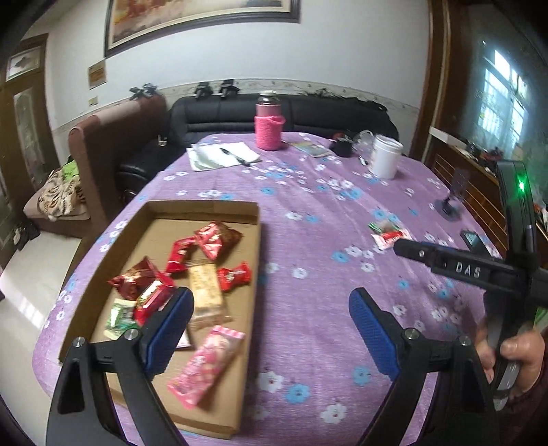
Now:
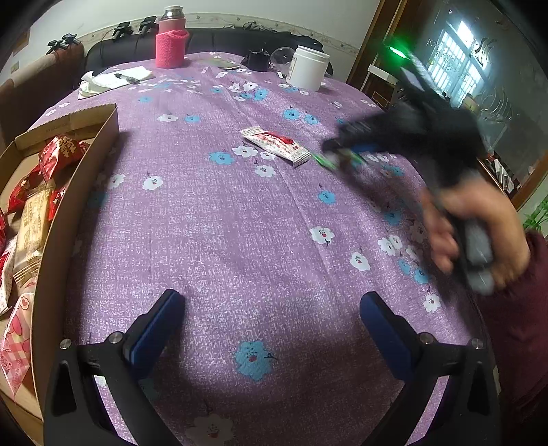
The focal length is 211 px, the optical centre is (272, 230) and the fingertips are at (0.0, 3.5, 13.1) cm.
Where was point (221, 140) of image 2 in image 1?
[337, 241]
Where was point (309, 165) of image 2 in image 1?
[393, 260]
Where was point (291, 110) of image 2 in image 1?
[379, 211]
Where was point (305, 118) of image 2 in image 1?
[389, 217]
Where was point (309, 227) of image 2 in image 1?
[392, 305]
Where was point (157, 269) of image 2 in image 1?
[313, 328]
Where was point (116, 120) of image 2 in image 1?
[258, 215]
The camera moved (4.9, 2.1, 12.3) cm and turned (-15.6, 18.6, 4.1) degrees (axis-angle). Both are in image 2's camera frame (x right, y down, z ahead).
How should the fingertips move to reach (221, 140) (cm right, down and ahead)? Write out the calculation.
In image 1: (337, 241)
Lens distortion: too large to triangulate
Estimated depth ≈ 21.2 cm
Right of the camera ≈ -5.5 cm
Down from the camera ≈ -9.9 cm
Offset = (right, down, depth) - fingertips = (-5.5, -9.9, 21.2) - (0.0, 3.5, 13.1) = (-5.5, -13.4, 8.1) cm
If I closed now, would that point be between the fingertips? no
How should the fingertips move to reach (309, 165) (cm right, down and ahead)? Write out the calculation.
In image 1: (393, 260)
Lens distortion: too large to triangulate
Estimated depth ≈ 22.1 cm
Right of the camera ≈ 4.1 cm
Down from the camera ≈ -7.2 cm
Offset = (right, down, depth) - fingertips = (4.1, -7.2, 22.1) - (0.0, 3.5, 13.1) = (4.1, -10.7, 9.0) cm
If I closed now, would that point be between the fingertips? no
